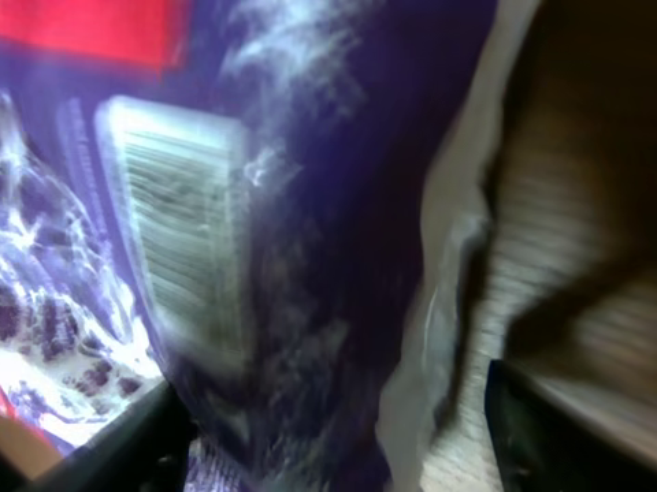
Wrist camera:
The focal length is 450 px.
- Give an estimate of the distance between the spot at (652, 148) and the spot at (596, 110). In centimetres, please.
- Close to 1.1 cm.
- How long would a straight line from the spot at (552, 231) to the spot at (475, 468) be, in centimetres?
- That's roughly 6.7 cm.
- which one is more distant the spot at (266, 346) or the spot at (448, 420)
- I think the spot at (448, 420).
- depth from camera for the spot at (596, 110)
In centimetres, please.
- Approximately 7.4 cm.
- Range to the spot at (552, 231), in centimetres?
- 8.4 cm, roughly.
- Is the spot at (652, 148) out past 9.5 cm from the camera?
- No.
